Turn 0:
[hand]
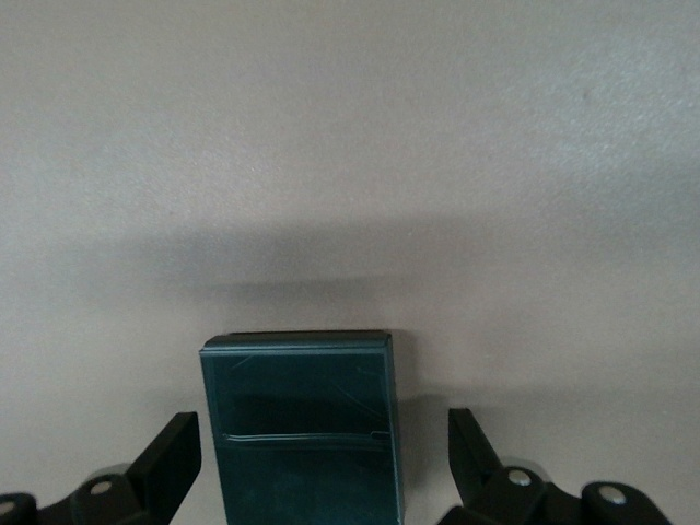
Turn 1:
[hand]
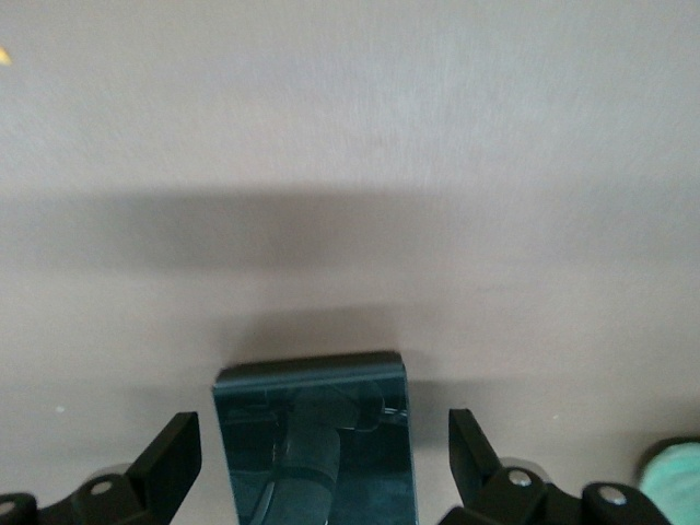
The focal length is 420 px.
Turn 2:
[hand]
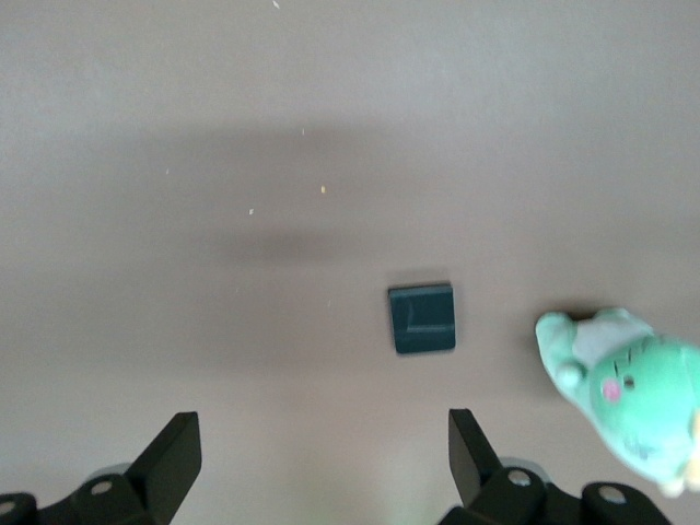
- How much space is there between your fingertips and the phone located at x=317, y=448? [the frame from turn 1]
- 14 mm.
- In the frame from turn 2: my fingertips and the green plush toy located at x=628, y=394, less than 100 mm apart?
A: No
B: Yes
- A
